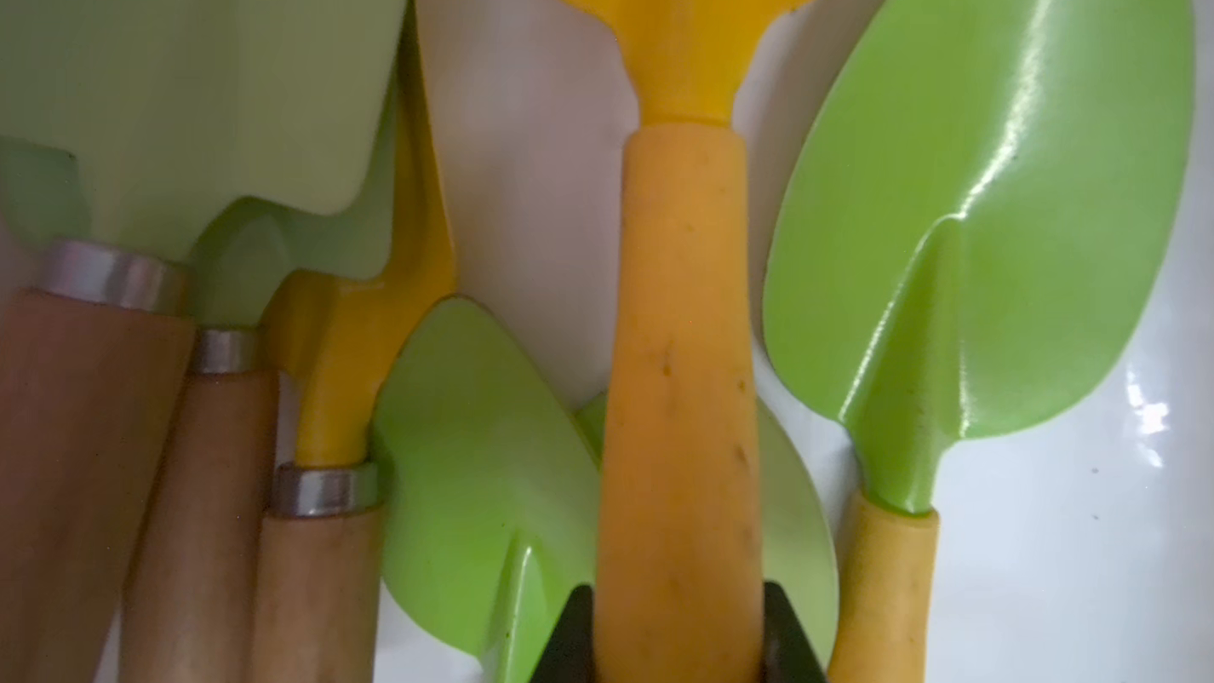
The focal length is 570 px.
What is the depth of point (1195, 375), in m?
0.107
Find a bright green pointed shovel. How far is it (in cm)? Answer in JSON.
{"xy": [486, 454], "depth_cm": 12.0}
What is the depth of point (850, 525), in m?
0.116
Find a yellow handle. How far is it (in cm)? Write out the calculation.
Position in the image: (678, 522)
Edges: (603, 470), (757, 471)
Size in pixels = sqrt((757 - 603)^2 + (471 - 470)^2) = 154 px
Physical size ≈ 1.9 cm
Depth = focal length * physical size / size in pixels = 570 * 1.9 / 154 = 7.0 cm
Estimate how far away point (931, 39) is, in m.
0.089
